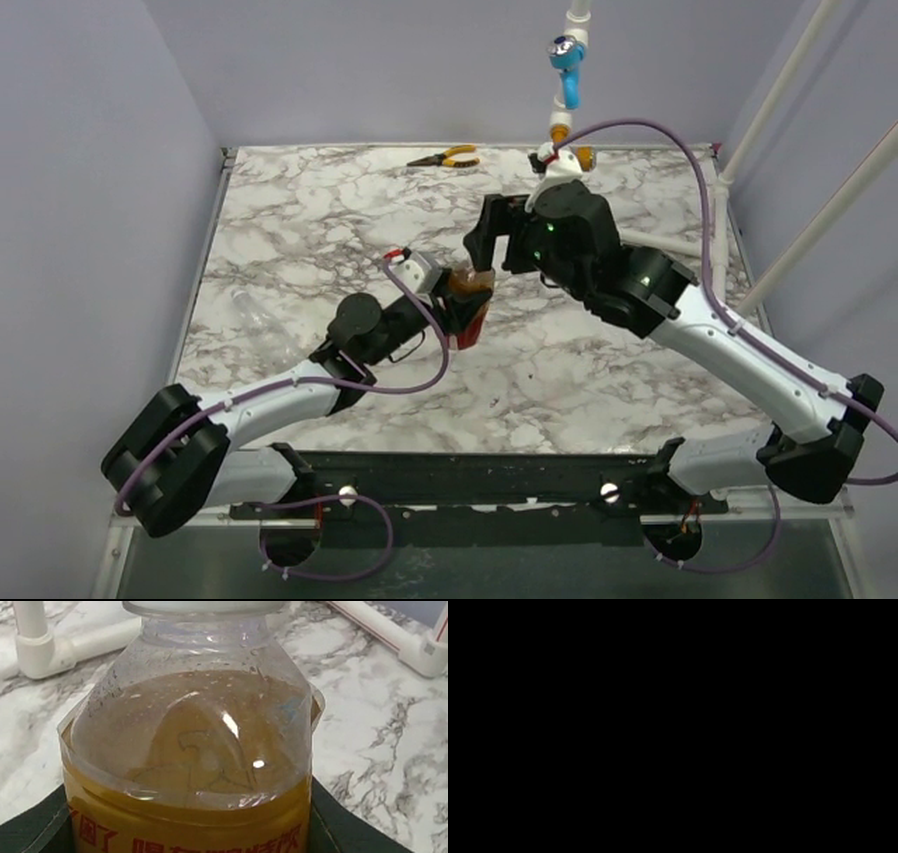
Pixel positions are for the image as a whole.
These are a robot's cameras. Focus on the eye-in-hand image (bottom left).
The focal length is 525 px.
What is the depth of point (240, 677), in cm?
9.8
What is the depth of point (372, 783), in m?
0.46
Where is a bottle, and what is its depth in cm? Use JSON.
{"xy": [191, 826], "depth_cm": 8.9}
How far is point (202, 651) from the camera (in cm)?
9.7
